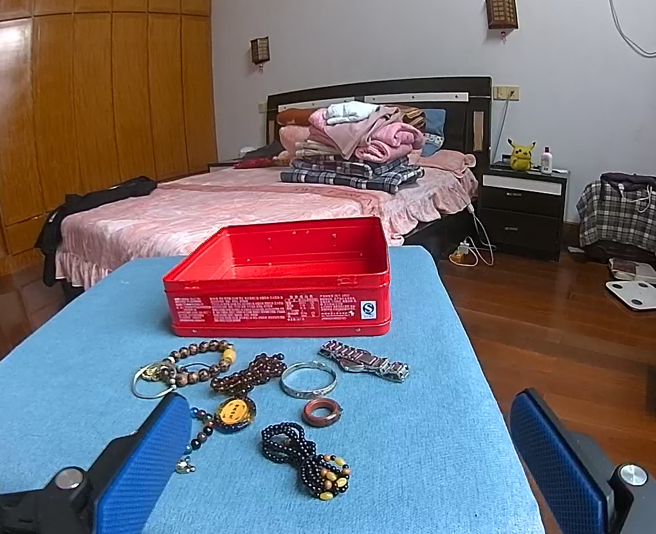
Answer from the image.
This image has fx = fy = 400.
which one is more distant the yellow pendant seen at x=234, y=411 or point x=519, y=512
the yellow pendant seen at x=234, y=411

which one is more distant point x=575, y=191 or the metal watch seen at x=364, y=360
point x=575, y=191

which one is more distant the open red tin seen at x=281, y=279 or point x=444, y=147
point x=444, y=147

which one is more distant point x=173, y=298 or point x=637, y=279
point x=637, y=279

What is the distance between the yellow pendant seen at x=234, y=411 and the metal watch seen at x=364, y=360, measured point to point, in cm?
12.3 centimeters

